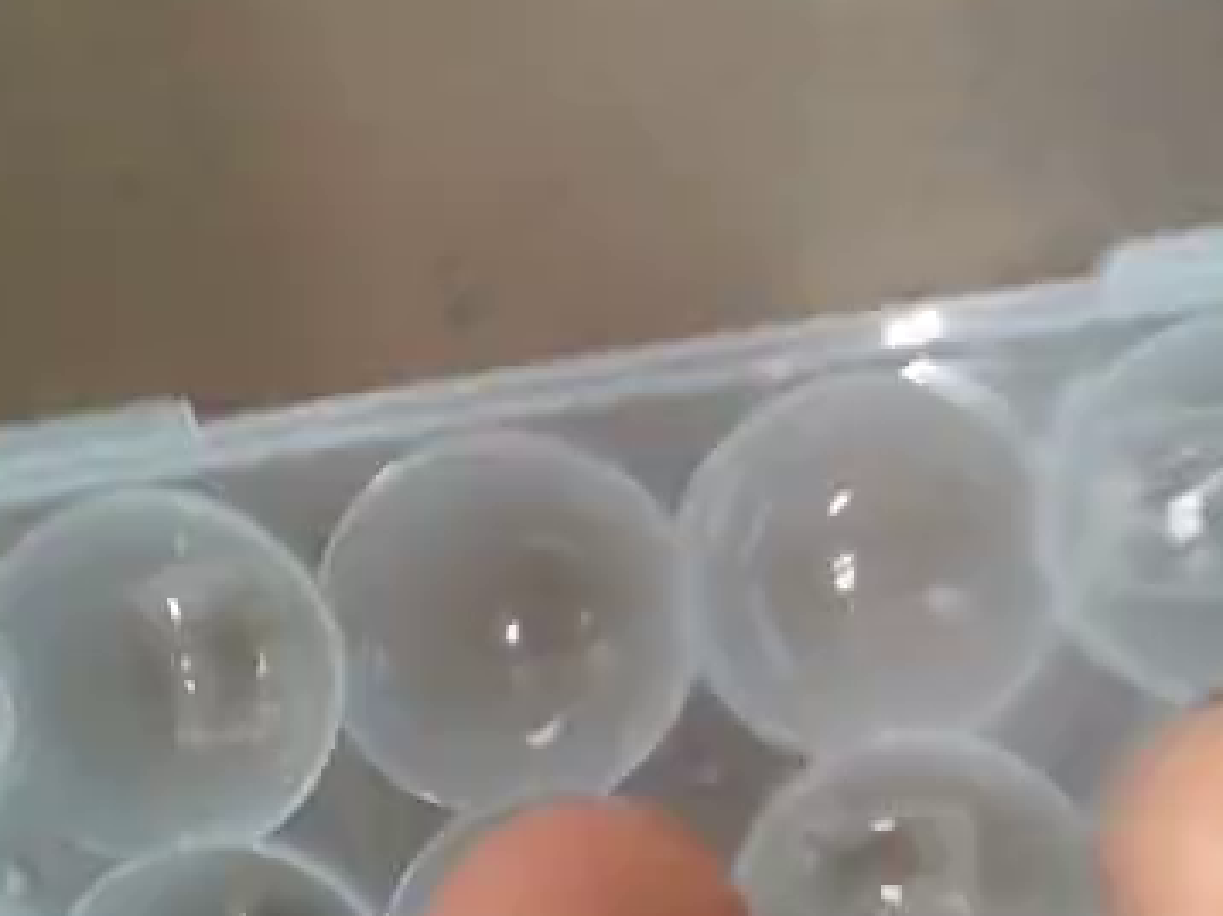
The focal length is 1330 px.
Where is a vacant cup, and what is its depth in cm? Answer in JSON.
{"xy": [172, 640], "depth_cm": 18.9}
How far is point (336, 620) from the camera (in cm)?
17.6
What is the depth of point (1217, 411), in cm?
17.3
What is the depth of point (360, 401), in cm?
19.6
